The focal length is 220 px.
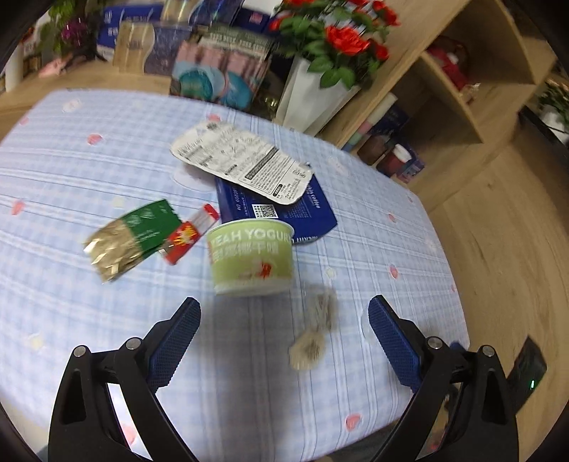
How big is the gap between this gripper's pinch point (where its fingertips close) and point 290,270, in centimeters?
5.3

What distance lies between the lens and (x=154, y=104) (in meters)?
0.312

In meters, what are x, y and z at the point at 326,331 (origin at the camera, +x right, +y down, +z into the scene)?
(0.052, 0.116, 0.244)

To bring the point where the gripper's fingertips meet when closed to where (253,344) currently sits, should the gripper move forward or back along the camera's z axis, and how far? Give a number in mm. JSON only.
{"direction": "forward", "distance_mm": 68}

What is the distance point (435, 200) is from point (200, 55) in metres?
0.866

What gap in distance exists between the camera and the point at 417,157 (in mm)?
662

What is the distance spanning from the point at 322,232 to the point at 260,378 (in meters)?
0.188

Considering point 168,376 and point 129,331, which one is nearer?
point 168,376

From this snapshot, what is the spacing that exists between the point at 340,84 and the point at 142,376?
1.712ft

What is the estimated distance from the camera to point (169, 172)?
0.255 m

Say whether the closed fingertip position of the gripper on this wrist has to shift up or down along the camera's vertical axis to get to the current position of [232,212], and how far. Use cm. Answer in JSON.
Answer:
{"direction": "up", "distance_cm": 5.9}

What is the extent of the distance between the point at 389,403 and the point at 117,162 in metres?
0.516

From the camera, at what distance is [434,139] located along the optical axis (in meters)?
0.629

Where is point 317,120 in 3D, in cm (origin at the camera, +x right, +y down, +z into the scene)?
(8.5, -28.6, 48.2)

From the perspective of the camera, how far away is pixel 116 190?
0.206 m

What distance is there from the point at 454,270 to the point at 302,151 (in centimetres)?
67.5

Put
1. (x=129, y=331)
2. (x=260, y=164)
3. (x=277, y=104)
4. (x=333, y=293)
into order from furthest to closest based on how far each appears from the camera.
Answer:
(x=277, y=104) → (x=333, y=293) → (x=260, y=164) → (x=129, y=331)

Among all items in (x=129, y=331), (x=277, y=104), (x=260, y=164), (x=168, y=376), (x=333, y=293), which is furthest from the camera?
(x=277, y=104)

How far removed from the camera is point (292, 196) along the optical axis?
22.2 centimetres

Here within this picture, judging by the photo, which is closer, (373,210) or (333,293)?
(333,293)

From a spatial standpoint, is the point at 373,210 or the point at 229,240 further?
the point at 373,210

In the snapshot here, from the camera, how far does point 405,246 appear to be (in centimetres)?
44.0

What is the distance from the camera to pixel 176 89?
0.357 meters

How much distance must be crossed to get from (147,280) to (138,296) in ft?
0.062

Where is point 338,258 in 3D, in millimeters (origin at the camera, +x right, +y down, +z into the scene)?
(82, 33, 317)

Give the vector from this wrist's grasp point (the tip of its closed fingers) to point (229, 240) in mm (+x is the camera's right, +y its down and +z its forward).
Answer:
(-42, -31, 41)

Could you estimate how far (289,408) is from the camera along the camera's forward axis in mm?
175
